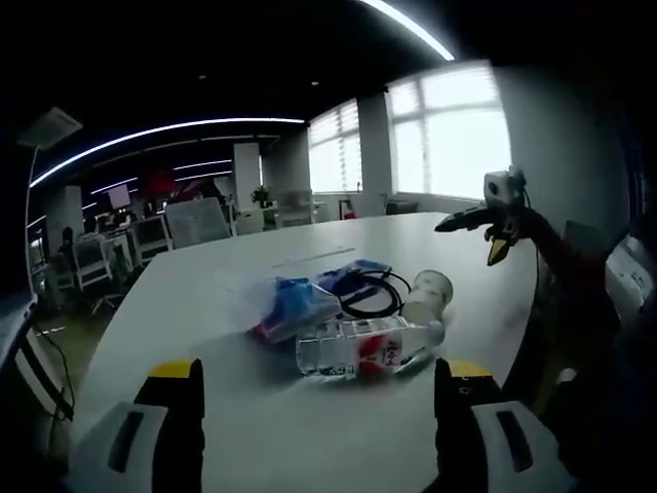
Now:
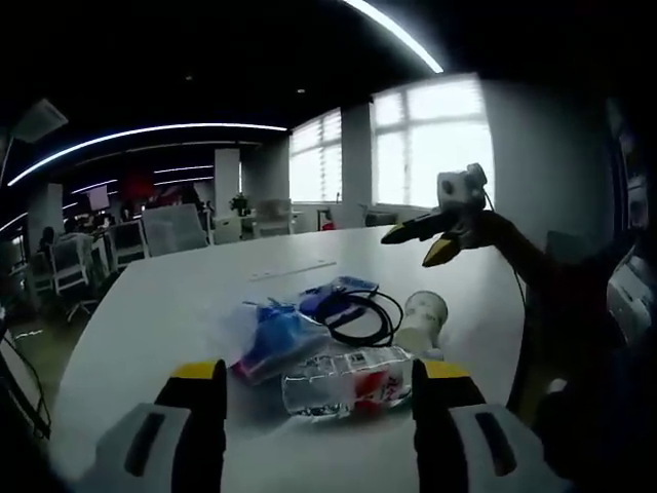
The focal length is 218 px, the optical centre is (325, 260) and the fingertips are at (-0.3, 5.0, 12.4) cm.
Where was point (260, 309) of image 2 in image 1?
[279, 281]
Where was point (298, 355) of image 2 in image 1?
[310, 320]
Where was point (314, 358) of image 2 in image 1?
[325, 323]
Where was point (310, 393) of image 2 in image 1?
[320, 354]
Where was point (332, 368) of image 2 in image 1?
[339, 331]
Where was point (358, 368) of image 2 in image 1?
[362, 332]
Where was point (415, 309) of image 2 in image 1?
[420, 286]
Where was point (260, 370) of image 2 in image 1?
[277, 330]
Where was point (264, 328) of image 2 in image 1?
[282, 295]
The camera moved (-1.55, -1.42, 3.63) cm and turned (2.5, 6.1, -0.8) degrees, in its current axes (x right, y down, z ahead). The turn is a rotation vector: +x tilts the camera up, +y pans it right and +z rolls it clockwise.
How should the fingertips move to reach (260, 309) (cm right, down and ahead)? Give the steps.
Match in image 1: (279, 281)
Lens distortion: too large to triangulate
Depth by eye ≈ 19.9 cm
Right of the camera ≈ -6.2 cm
Down from the camera ≈ 4.7 cm
From the fingertips = (right, down, depth) - fingertips = (-6.2, 4.7, 19.9) - (-0.3, 5.0, 12.4) = (-5.9, -0.3, 7.5) cm
If I closed now, would that point be between the fingertips? no
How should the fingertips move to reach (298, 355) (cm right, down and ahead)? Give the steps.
Match in image 1: (310, 320)
Lens distortion: too large to triangulate
Depth by eye ≈ 19.1 cm
Right of the camera ≈ -2.5 cm
Down from the camera ≈ 9.0 cm
From the fingertips = (right, down, depth) - fingertips = (-2.5, 9.0, 19.1) - (-0.3, 5.0, 12.4) = (-2.2, 4.0, 6.7) cm
If I closed now, would that point be between the fingertips? no
